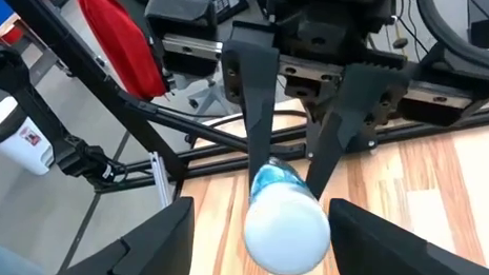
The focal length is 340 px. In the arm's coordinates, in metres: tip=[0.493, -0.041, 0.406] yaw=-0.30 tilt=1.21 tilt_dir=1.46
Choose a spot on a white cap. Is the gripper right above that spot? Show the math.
White cap: at (286, 231)
Going straight down, the gripper lands at: (262, 212)
Error right in the image ≈ 0.010 m
Error up in the image ≈ -0.019 m
Image right, in the arm's axes = (cos(yaw), sin(yaw)) = (cos(-0.30), sin(-0.30)) = (0.955, -0.296)
Image up, in the arm's axes = (-sin(yaw), cos(yaw)) = (0.296, 0.955)
Move = error right · image right + error up · image up = 0.010 · (0.955, -0.296) + (-0.019) · (0.296, 0.955) = (0.004, -0.021) m
Goal = tip + move = (0.493, -0.041) + (0.004, -0.021) = (0.497, -0.062) m
Length of the move = √(0.004² + (-0.021)²) = 0.021 m
Lined up (within 0.02 m)? 0.021 ≥ 0.02, so no
